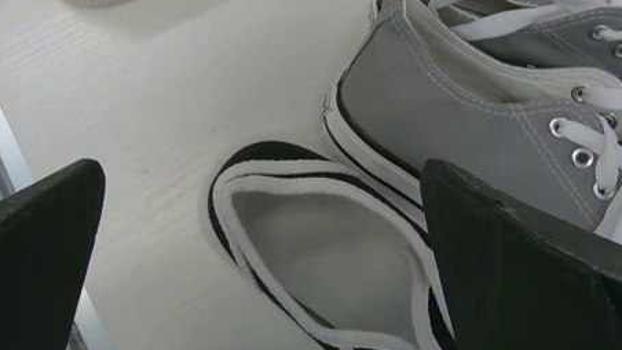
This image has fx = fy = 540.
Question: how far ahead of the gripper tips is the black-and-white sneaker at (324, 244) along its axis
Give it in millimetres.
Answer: 48

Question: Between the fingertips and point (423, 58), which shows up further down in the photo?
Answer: the fingertips

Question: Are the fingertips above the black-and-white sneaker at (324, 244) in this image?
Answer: yes

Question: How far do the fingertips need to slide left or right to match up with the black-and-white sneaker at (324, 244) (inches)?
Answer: 1.2 right

